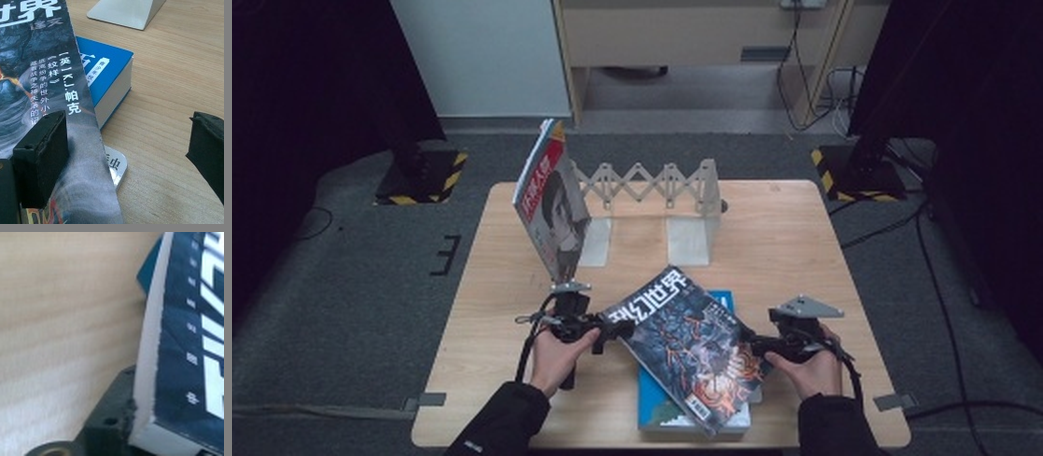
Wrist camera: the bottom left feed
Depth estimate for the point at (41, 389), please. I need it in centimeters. 15.1 centimeters.
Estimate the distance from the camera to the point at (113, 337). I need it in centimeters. 17.3 centimeters.
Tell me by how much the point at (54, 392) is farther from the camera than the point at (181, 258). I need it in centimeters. 4.4 centimeters.
